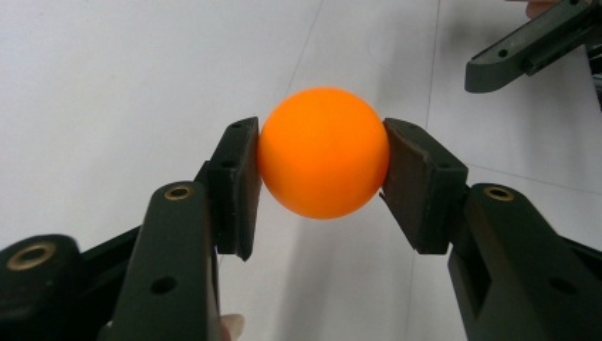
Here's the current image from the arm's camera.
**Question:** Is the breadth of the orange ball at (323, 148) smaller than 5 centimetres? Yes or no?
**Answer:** Yes.

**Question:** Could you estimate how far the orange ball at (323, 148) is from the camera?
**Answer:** 7.4 centimetres.

